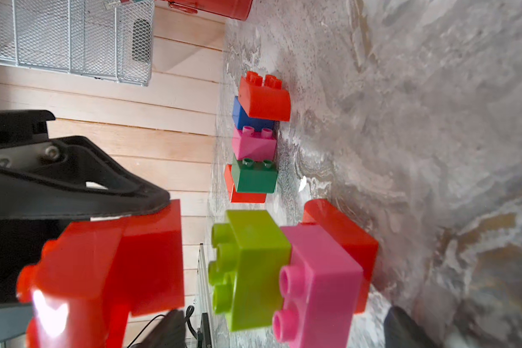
left/right + up/down from the tool axis to the blue brick @ (239, 120)
Options: left 1.6 in / up 0.5 in | right 1.6 in / up 0.5 in
Answer: left 1.6 in / up 0.5 in
In the end effector's frame, what is the left/right and up/down move toward the pink brick @ (321, 277)?
Answer: Right 0.4 in / up 0.7 in
By how much should the gripper move forward to bring its tips level with the blue brick @ (239, 120)?
Options: 6.4 in | 2.1 in | 3.6 in
Answer: 6.4 in
